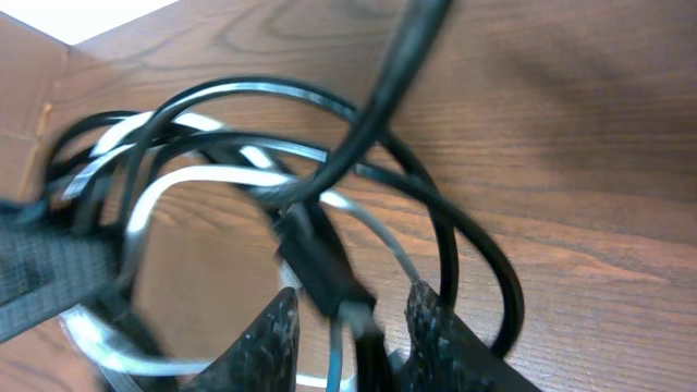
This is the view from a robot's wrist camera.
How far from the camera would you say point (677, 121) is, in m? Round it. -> ~0.21 m
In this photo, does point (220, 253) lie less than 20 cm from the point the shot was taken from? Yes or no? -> no
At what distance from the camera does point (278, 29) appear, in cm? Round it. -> ~41 cm
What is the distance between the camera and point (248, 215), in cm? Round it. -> ~37 cm
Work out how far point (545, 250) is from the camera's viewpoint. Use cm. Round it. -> ~23 cm
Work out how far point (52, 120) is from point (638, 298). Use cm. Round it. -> ~94 cm
